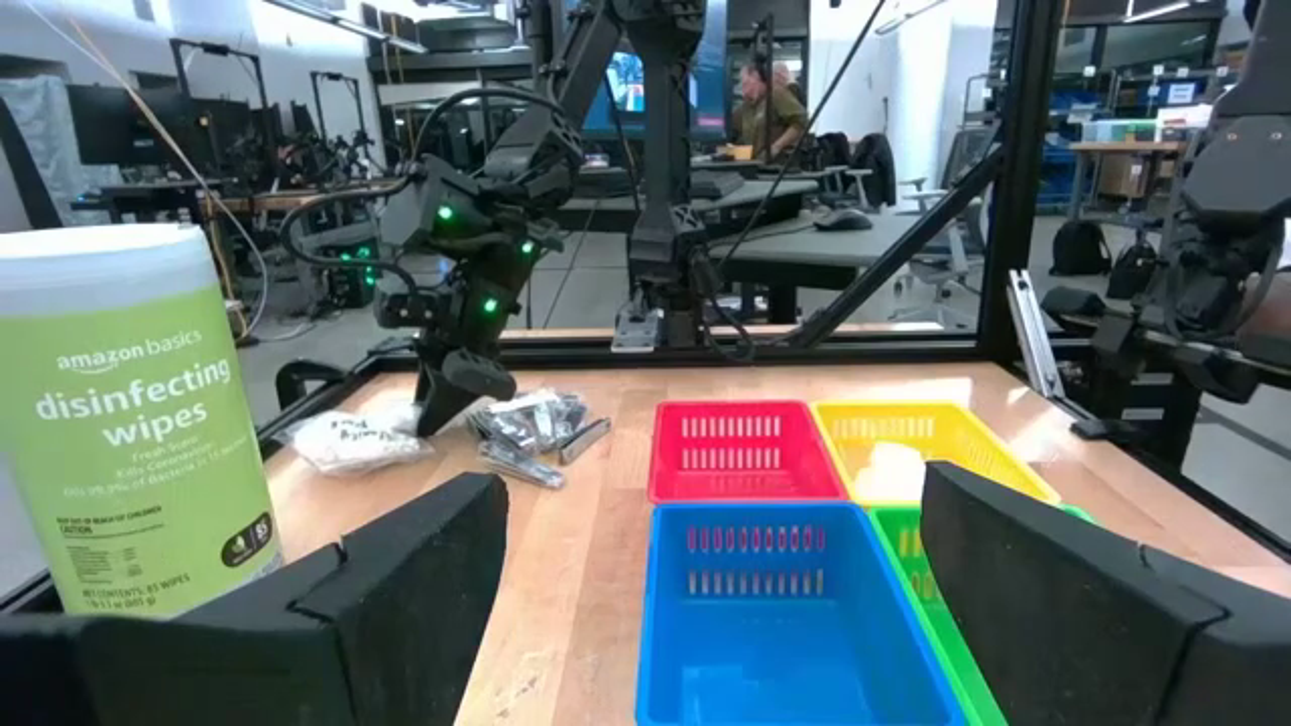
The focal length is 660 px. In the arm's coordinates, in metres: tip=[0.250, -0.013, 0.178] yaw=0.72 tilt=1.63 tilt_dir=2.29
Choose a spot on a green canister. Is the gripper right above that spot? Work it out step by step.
Green canister: pixel (138, 414)
Spot straight below the gripper: below the image
Error right in the image ≈ -0.271 m
Error up in the image ≈ 0.203 m
Image right, in the arm's axes = (cos(yaw), sin(yaw)) = (cos(0.72), sin(0.72)) = (0.752, 0.659)
Image up, in the arm's axes = (-sin(yaw), cos(yaw)) = (-0.659, 0.752)
Move = error right × image right + error up × image up = -0.271 × (0.752, 0.659) + 0.203 × (-0.659, 0.752) = (-0.338, -0.026) m
Target = tip + move = (0.250, -0.013) + (-0.338, -0.026) = (-0.088, -0.039) m
Length of the move = √((-0.338)² + (-0.026)²) = 0.339 m
Lined up (within 0.02 m)? 0.339 ≥ 0.02, so no
